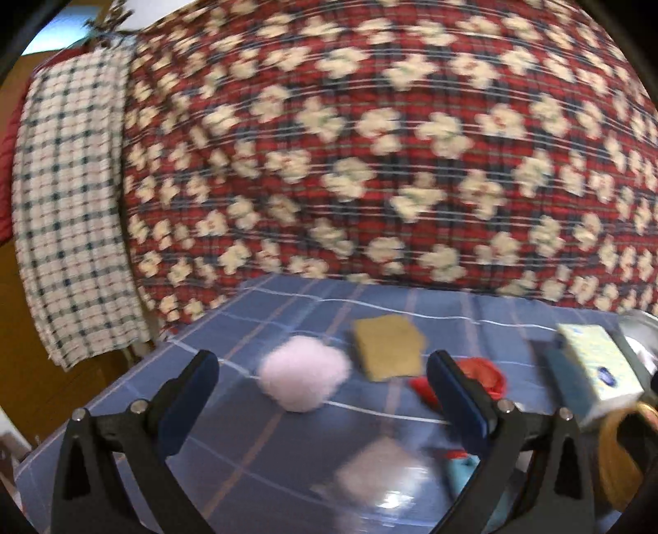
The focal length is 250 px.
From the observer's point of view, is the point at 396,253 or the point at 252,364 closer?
the point at 252,364

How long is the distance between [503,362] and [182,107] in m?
0.714

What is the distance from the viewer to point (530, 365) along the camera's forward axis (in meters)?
0.206

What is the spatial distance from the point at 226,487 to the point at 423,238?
39.4 centimetres

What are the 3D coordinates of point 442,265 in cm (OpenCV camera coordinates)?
(19.7, -2.5, 37.6)

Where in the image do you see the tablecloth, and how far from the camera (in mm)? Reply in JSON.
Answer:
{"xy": [255, 443], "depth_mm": 163}

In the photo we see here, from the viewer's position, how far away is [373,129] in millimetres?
319

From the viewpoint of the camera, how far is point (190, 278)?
0.598 metres

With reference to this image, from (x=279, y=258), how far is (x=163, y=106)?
0.527 metres

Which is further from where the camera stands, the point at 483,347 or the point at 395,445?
the point at 483,347

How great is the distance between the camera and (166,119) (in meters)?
0.459

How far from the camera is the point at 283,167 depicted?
386 mm

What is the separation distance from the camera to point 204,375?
0.090 m

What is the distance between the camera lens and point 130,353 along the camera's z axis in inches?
33.32

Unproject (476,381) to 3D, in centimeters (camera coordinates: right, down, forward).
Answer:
(5.9, 3.8, 7.7)

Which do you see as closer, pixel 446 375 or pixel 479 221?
pixel 446 375

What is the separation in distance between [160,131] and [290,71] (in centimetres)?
40.1

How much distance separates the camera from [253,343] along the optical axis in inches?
11.29
